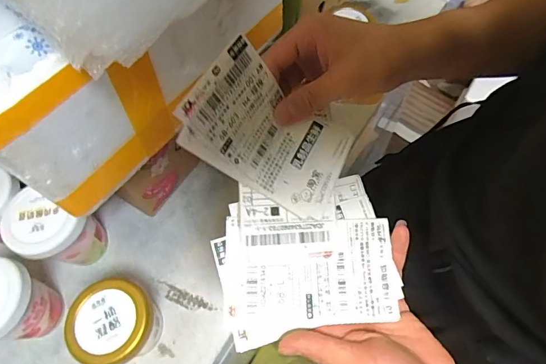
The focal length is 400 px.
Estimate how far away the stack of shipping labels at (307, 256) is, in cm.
30.7
